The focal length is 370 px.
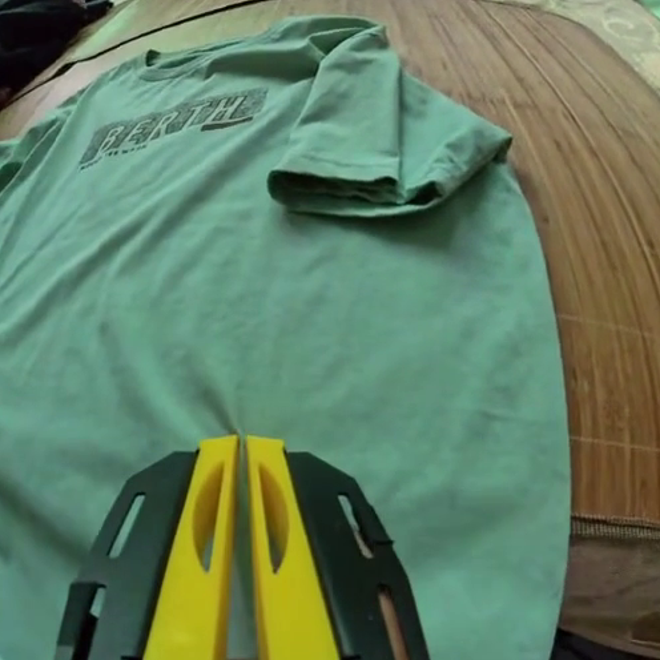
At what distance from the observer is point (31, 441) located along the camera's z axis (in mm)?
188

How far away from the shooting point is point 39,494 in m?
0.172

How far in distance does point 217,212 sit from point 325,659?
0.880 feet

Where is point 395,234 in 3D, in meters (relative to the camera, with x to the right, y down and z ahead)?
(0.040, -0.058, 0.229)

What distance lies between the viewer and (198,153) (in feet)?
0.999

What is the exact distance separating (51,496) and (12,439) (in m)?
0.063

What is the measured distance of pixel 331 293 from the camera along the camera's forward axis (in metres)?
0.212

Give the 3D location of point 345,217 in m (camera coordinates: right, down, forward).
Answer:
(0.011, -0.072, 0.242)

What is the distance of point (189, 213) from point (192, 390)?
0.474 feet

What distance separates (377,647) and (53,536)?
0.740ft

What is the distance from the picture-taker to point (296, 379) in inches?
7.38

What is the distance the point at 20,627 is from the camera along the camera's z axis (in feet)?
0.424

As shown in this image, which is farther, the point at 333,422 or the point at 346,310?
the point at 346,310

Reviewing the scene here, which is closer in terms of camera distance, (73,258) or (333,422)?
(333,422)

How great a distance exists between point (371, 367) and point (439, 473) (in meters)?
0.060

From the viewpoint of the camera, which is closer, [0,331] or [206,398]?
[206,398]

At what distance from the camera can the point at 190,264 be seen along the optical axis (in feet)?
0.781

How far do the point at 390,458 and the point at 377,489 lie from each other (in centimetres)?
1.5

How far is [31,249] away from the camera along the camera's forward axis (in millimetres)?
295

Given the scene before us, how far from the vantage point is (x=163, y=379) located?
196mm

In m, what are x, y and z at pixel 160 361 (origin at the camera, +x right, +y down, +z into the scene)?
(-0.098, 0.014, 0.203)
